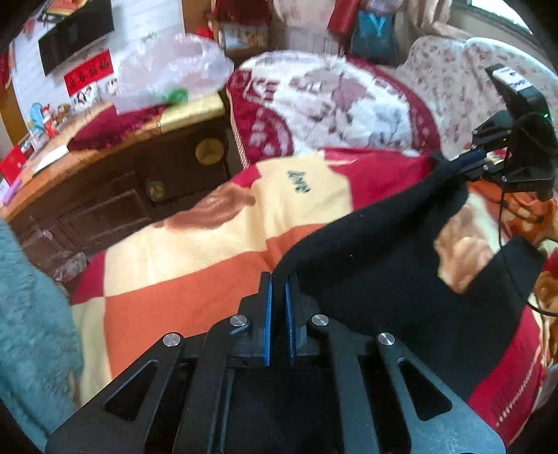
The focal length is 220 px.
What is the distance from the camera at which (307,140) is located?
348 mm

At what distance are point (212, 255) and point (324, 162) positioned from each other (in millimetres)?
207

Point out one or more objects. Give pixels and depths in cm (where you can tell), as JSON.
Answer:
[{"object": "dark wooden cabinet", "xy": [114, 195], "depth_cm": 51.4}, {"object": "clear plastic bag", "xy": [167, 73]}, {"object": "teal fuzzy cloth", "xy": [31, 314]}]

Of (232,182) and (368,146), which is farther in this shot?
(368,146)

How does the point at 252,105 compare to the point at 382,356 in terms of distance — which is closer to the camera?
the point at 382,356

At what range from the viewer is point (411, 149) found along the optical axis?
0.40 metres

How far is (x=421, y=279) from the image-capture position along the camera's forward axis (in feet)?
0.60

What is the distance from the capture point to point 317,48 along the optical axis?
97.2cm

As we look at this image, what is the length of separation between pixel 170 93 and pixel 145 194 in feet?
1.02

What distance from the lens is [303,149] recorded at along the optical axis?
0.34 m

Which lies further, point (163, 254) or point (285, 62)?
point (285, 62)

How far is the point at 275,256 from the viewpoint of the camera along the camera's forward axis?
0.660 ft

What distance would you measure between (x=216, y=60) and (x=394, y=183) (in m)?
0.57

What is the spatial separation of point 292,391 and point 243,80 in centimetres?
57.2

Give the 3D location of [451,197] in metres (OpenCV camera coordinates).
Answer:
(0.224, -0.040, 0.204)

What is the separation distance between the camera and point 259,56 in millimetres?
478

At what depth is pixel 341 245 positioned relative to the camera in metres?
0.15

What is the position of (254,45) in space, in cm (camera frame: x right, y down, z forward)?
(-13.7, -111.7, 95.5)
